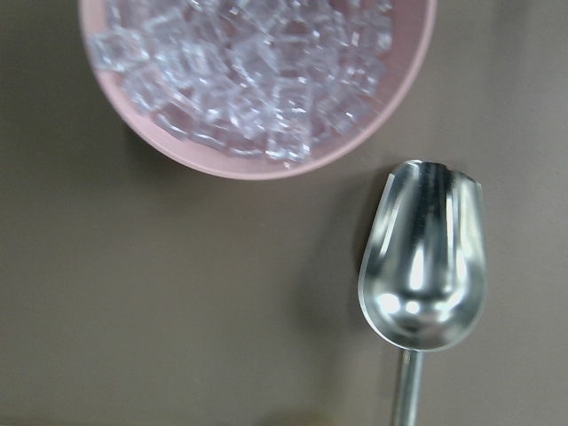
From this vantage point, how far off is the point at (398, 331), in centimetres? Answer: 32.6
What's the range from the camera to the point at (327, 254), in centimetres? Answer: 35.8
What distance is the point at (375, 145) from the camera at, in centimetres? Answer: 34.0
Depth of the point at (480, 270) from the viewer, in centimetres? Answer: 33.8
